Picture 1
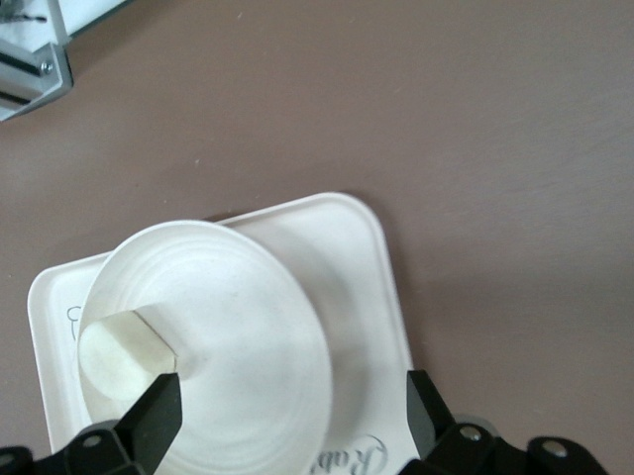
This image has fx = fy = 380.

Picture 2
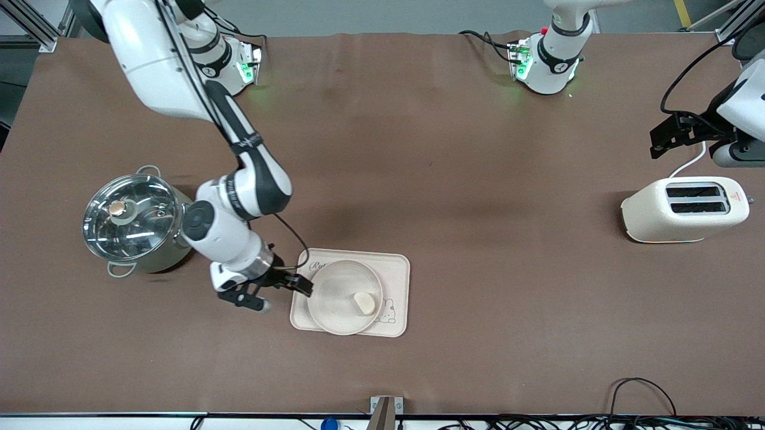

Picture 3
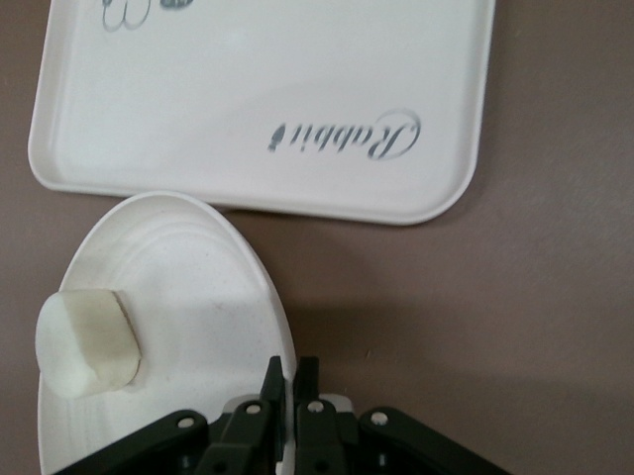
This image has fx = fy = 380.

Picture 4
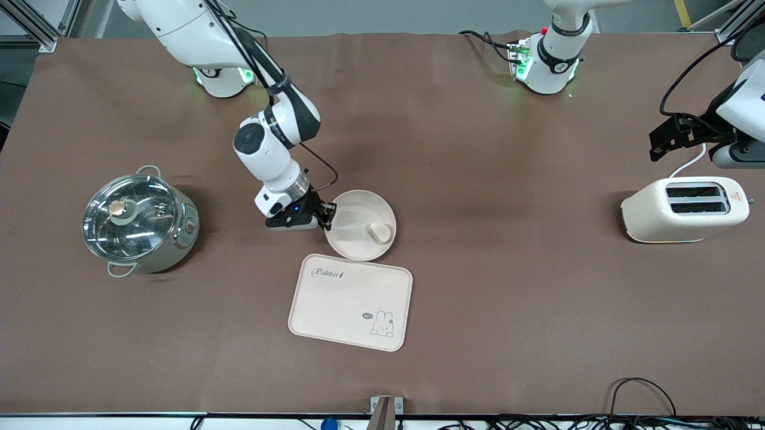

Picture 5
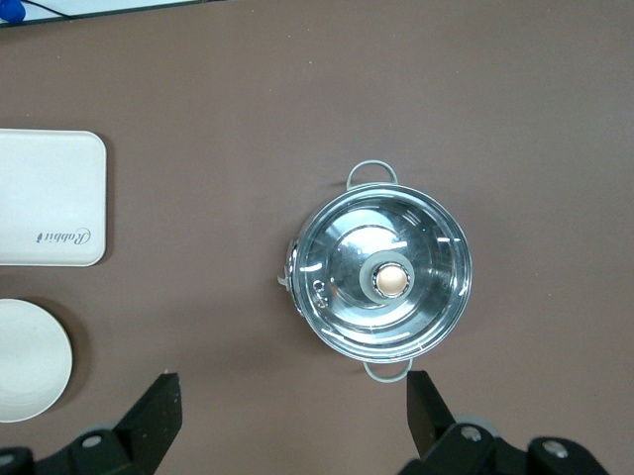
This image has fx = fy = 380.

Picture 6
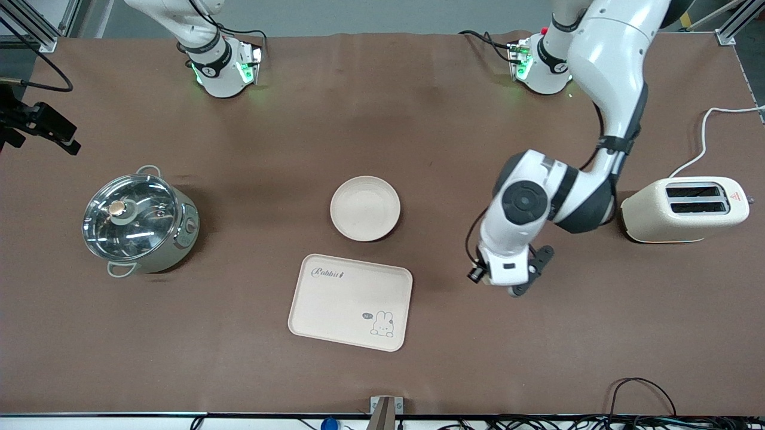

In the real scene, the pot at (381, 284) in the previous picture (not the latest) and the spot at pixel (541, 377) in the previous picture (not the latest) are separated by 41.4 cm, point to point.
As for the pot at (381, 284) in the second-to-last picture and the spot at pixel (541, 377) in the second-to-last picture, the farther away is the spot at pixel (541, 377) in the second-to-last picture.
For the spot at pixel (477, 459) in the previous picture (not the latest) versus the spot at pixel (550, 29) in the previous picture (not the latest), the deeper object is the spot at pixel (550, 29) in the previous picture (not the latest).
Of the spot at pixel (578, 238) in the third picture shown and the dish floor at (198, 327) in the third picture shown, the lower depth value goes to the spot at pixel (578, 238) in the third picture shown.
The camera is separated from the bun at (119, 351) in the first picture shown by 25.6 cm.
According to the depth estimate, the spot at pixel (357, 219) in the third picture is 20.7 cm from the camera.
